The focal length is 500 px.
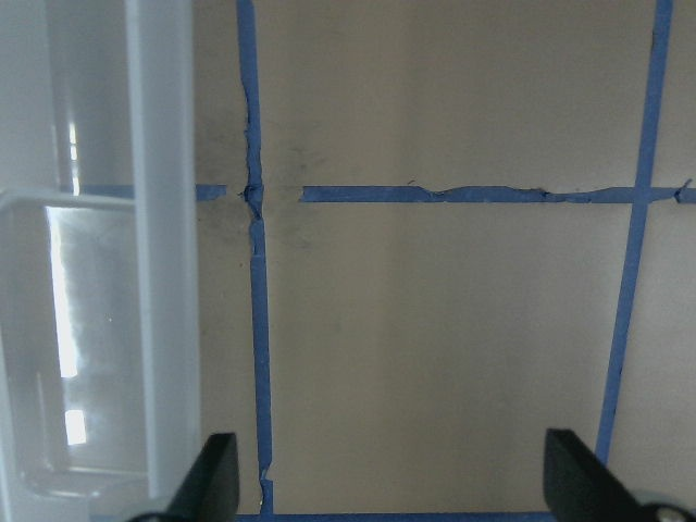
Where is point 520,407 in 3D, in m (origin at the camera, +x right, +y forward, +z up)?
(0.114, 0.346, -0.103)

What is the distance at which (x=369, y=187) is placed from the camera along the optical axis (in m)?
0.307

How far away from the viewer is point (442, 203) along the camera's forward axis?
31.0 centimetres

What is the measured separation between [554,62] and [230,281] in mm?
235

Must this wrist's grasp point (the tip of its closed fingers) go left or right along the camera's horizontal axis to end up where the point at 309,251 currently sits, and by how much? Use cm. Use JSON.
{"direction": "left", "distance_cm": 3.9}

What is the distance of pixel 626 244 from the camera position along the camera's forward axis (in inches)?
12.51

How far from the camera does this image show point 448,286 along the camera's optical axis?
32.3 centimetres

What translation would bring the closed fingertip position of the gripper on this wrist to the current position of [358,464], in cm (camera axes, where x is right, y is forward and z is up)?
(-0.8, 19.6, -8.7)

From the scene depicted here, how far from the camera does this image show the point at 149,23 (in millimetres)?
282

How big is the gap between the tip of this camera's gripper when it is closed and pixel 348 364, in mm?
178

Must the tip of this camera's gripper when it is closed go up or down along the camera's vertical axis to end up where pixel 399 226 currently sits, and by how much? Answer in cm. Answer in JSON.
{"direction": "up", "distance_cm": 7.9}

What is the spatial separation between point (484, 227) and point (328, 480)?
20.8 centimetres

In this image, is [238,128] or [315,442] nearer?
[238,128]

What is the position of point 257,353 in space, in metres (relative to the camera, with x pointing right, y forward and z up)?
(-0.065, 0.333, -0.064)

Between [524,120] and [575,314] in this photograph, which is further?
[575,314]

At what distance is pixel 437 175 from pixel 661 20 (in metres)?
0.153

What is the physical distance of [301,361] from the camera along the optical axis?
0.335 metres

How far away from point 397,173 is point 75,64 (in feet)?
0.644

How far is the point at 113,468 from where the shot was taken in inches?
13.94

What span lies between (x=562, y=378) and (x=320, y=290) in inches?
6.90

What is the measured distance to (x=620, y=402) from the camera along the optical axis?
1.136 ft

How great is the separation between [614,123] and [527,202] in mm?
68

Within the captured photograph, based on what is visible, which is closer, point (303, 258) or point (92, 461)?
point (303, 258)

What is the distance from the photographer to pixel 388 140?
0.300 metres

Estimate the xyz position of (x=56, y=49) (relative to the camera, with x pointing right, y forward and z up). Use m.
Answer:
(-0.170, 0.285, 0.119)
